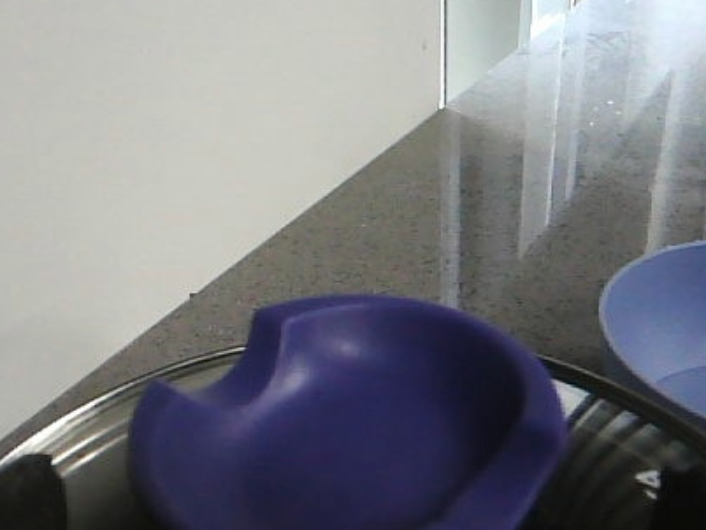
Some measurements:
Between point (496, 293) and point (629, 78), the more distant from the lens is point (629, 78).
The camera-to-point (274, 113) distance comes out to 21.6 inches.
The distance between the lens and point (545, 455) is 4.7 inches.
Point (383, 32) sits 25.6 inches from the camera.
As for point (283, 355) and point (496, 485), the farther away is point (283, 355).
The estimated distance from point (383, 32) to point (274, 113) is 5.8 inches.
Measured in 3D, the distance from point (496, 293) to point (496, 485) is 15.6 inches.
